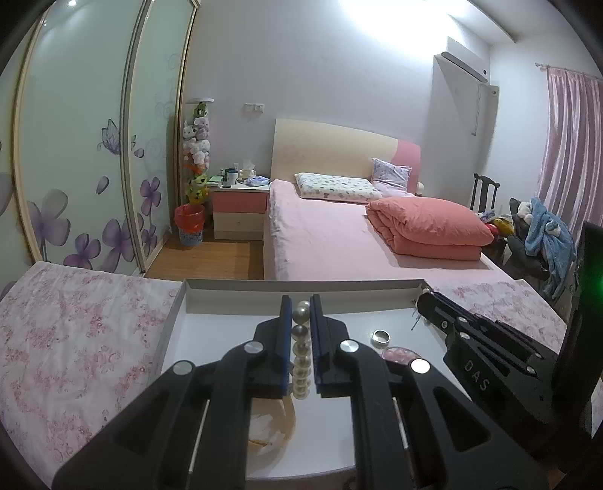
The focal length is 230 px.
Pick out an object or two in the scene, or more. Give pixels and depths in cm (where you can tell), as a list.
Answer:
- nightstand (239, 211): 178.2 cm
- pink bed (339, 241): 115.2 cm
- white tray (302, 290): 27.4 cm
- white pearl necklace (300, 354)
- yellowish bangle (271, 422)
- silver ring (381, 336)

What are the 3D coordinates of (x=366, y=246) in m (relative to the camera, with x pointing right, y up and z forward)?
(0.332, -0.003, 1.145)

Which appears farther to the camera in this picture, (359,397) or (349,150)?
(349,150)

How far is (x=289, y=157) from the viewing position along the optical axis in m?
1.903

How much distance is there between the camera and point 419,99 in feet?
5.932

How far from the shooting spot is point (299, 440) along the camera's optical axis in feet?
0.441

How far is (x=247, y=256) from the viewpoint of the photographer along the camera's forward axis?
5.647 ft

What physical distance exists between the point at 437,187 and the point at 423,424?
9.232 feet

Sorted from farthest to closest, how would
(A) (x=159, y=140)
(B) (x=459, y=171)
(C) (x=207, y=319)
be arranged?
(B) (x=459, y=171), (A) (x=159, y=140), (C) (x=207, y=319)

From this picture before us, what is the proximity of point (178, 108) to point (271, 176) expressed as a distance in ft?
3.544

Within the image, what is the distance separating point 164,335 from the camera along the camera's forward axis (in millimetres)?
174

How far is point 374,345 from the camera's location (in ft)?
0.762

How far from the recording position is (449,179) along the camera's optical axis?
2.256 m

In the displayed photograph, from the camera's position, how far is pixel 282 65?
1.560 m

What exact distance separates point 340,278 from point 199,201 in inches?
56.89

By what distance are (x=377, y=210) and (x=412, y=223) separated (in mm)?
368

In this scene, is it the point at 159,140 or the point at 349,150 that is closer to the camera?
the point at 159,140

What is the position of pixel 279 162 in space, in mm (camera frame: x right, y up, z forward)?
(-183, 722, 1909)
